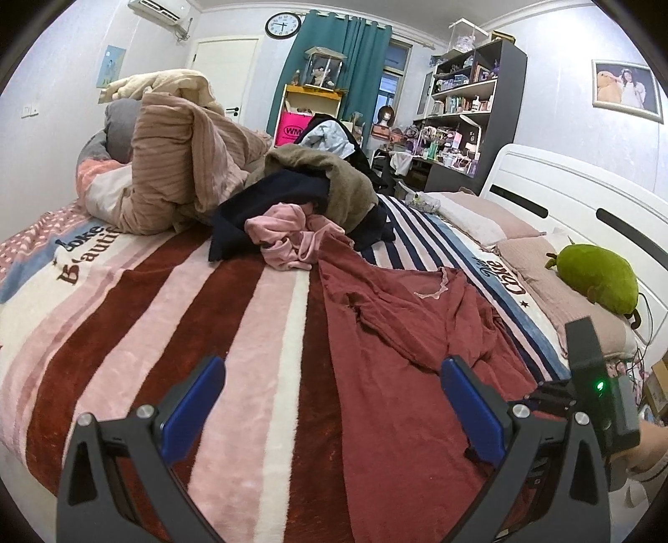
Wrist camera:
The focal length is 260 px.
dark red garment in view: Yes
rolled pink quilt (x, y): column 184, row 167
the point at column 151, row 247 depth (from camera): 0.379 metres
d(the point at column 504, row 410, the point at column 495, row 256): 1.023 metres
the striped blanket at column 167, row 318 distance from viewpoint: 0.262 metres
